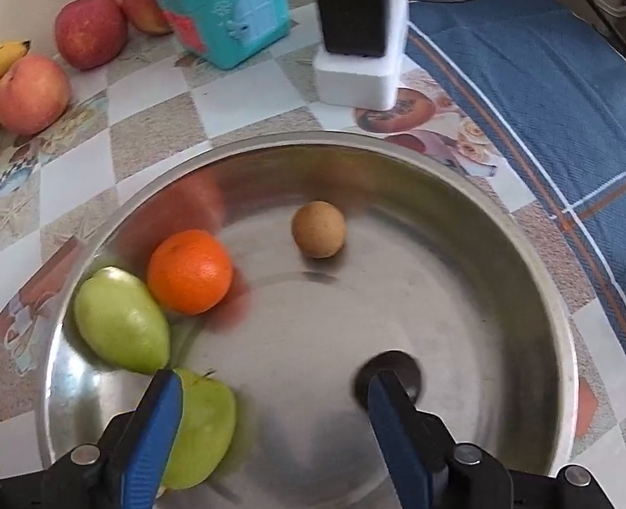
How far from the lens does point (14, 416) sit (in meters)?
0.174

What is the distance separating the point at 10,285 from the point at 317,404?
21.8 cm

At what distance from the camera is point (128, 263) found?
0.186m

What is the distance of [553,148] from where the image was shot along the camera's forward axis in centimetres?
20.8

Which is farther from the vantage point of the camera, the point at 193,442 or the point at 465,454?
the point at 193,442

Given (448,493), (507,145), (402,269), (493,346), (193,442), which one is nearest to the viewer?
(448,493)

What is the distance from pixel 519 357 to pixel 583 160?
0.467ft

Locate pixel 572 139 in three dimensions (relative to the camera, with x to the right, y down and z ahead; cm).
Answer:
(17.0, -7.6, 21.0)

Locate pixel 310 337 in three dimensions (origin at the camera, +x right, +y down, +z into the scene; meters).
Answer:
(-0.001, 0.038, 0.179)

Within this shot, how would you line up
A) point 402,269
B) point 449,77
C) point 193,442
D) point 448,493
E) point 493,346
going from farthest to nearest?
point 449,77 > point 402,269 > point 493,346 > point 193,442 > point 448,493

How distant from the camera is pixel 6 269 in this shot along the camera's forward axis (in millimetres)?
217

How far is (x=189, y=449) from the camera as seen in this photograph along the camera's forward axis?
0.431ft

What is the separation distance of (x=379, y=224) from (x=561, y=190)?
0.114 meters

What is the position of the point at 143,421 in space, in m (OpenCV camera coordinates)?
(-0.040, 0.040, 0.083)

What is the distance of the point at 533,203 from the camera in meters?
0.193

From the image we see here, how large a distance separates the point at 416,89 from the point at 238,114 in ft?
0.386

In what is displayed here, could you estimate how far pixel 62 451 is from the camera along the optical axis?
139 mm

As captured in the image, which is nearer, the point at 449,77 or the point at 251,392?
the point at 251,392

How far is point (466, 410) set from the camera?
0.507 feet

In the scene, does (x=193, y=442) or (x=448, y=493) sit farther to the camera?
(x=193, y=442)

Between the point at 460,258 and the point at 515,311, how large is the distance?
0.036 meters

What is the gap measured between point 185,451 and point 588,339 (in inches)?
7.49

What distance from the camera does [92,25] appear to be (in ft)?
0.879
